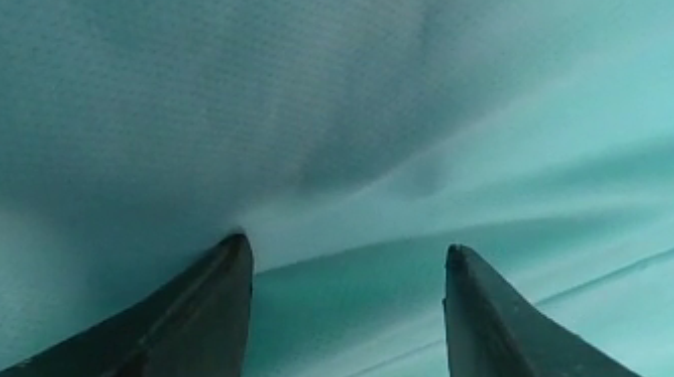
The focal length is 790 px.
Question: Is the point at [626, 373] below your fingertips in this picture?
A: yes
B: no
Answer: A

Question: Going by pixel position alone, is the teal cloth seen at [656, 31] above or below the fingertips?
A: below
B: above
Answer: B

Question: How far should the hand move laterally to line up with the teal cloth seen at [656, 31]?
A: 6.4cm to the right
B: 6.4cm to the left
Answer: A

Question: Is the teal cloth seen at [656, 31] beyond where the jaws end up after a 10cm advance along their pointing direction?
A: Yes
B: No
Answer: B

